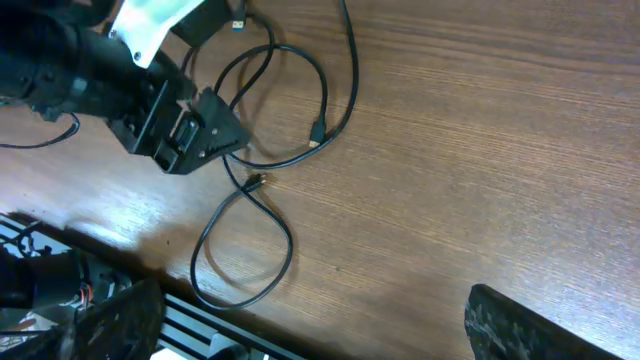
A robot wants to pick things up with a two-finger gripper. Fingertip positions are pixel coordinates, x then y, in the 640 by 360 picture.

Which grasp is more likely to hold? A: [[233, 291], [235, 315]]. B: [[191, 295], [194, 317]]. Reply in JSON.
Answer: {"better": "A", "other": "misses"}

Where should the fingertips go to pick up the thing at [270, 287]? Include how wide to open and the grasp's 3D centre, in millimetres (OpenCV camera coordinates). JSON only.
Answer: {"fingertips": [[233, 291], [236, 315]], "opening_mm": 26, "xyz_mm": [-93, 140, 366]}

